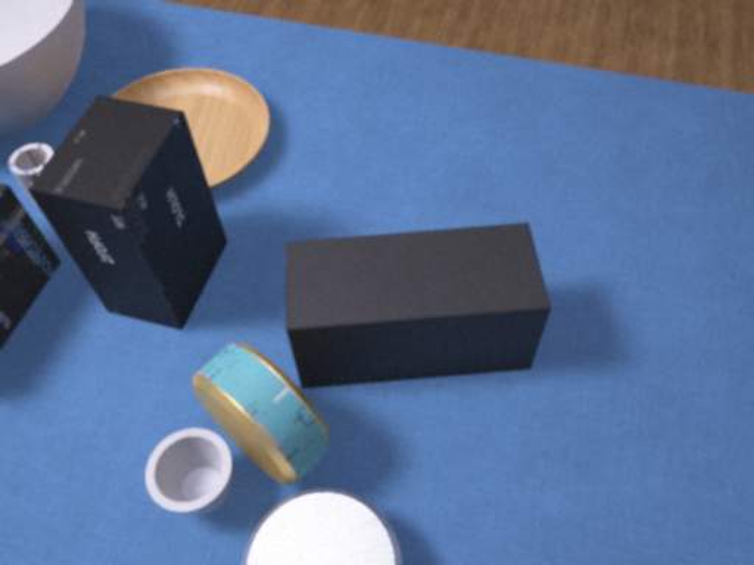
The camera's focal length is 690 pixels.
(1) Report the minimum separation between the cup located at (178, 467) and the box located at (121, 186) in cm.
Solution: 9.2
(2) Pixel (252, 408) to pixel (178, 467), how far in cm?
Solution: 8.8
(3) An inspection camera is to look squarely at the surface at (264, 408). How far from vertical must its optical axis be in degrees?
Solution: 23
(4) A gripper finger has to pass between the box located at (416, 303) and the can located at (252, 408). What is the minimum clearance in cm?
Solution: 2.0
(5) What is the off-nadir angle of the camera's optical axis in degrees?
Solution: 35
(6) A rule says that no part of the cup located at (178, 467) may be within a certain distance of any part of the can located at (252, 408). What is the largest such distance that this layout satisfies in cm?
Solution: 0.7
